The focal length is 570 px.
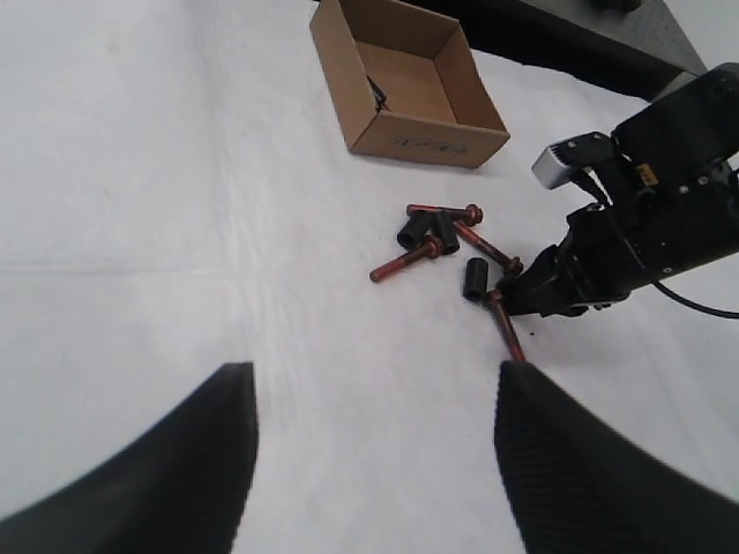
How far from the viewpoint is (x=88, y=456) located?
28.8 centimetres

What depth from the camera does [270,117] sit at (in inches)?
18.36

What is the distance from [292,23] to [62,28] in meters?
0.205

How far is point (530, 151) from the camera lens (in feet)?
2.120

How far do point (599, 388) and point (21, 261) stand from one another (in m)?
0.453

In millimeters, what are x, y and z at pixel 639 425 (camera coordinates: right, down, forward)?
(237, 153, 509)

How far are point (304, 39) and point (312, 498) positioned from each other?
1.309 ft

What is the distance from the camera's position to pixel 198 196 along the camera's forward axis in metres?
0.394

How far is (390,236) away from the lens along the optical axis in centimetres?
47.0

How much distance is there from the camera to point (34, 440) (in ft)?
0.918

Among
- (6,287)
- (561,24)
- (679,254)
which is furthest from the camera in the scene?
(561,24)

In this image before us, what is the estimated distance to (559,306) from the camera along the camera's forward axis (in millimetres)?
418

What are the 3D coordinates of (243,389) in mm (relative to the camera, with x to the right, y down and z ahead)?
(-24, 26, 106)

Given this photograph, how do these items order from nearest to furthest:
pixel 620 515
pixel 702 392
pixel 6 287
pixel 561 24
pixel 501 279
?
pixel 620 515 → pixel 6 287 → pixel 501 279 → pixel 702 392 → pixel 561 24

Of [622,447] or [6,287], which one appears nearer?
[622,447]

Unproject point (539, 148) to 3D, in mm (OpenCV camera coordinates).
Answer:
(196, -120, 661)

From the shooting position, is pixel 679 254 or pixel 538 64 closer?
pixel 679 254

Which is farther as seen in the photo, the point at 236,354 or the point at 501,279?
the point at 501,279

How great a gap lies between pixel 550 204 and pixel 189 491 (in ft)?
1.909

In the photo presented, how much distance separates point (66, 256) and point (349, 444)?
20.3cm

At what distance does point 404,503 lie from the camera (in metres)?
0.360

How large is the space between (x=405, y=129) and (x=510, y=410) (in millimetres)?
397

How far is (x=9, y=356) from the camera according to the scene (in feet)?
0.958
